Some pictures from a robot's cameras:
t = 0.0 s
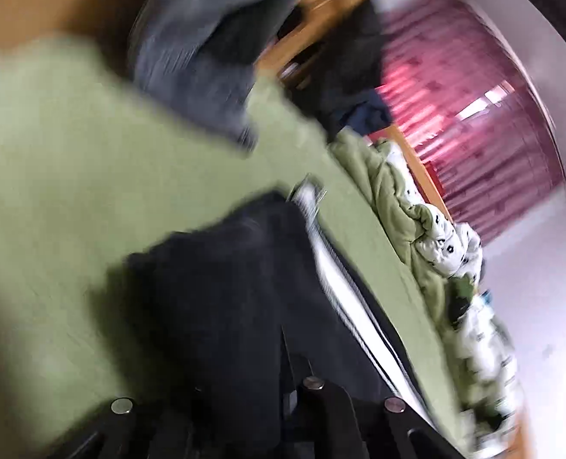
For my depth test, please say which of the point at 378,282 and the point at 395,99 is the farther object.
The farther one is the point at 395,99.

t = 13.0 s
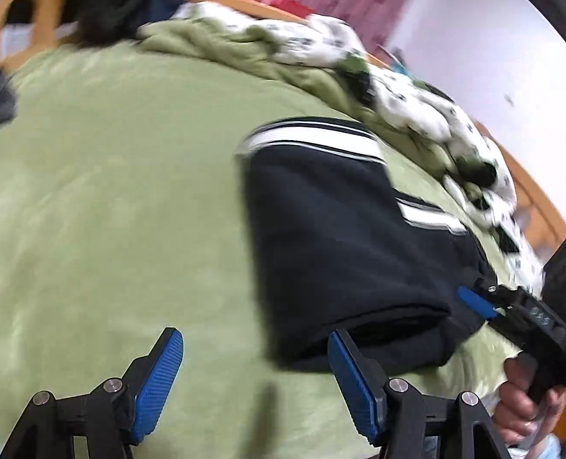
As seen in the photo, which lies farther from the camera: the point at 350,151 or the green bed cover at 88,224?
Looks like the point at 350,151.

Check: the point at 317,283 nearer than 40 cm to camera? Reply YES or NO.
YES

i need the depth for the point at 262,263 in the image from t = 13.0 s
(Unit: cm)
I'd say 21.3 cm.

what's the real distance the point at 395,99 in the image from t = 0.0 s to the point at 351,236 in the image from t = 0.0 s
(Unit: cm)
Approximately 222.8 cm.

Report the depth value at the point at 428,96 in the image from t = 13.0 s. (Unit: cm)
It's roughly 74.0 cm from the lens.

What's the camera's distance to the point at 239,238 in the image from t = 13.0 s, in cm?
Maybe 22.8 cm.

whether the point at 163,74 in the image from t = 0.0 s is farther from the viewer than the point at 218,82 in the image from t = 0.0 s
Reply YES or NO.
NO

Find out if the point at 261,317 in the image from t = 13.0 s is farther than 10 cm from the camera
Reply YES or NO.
YES

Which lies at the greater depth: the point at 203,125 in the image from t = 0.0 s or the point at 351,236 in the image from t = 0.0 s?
It would be the point at 351,236 in the image from t = 0.0 s.

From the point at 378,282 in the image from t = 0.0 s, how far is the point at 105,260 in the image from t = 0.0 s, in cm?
Best guess: 38.6 cm.

